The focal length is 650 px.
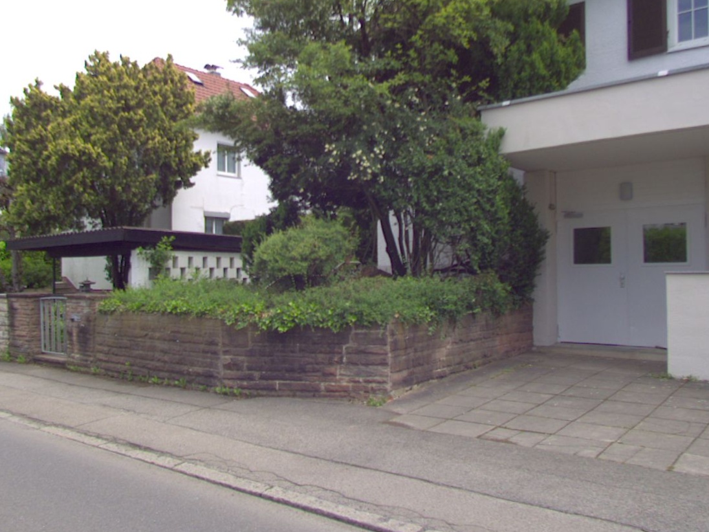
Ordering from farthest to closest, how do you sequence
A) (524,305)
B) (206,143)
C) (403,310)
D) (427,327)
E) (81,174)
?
1. (206,143)
2. (81,174)
3. (524,305)
4. (427,327)
5. (403,310)

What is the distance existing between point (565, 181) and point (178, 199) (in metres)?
13.9

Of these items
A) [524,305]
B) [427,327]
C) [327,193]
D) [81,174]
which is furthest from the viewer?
[81,174]

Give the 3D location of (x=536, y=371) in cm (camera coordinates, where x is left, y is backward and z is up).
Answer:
(-234, -868, -133)

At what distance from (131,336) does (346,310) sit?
340cm

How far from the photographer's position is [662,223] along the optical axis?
10373 mm

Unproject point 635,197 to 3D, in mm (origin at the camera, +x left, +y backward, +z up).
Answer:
(-4346, -10526, 1046)

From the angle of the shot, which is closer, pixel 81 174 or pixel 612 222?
pixel 612 222

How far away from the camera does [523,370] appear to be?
28.7 feet

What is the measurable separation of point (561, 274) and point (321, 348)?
538 centimetres

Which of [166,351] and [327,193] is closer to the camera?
[166,351]

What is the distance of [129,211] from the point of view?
19584mm

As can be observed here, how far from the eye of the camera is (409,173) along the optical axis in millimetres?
9074

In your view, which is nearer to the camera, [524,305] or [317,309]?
[317,309]

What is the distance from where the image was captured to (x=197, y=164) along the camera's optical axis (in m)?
19.2

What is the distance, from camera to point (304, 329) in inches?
297

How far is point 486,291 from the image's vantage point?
30.8 feet

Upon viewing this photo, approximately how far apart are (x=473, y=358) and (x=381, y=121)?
11.9ft

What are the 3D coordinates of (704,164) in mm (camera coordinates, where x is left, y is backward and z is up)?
(-5083, -9978, 1450)

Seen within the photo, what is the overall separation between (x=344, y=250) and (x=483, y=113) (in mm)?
4018

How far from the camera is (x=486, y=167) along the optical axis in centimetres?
913

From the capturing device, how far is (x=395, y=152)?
922 centimetres

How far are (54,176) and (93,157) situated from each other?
1.36m
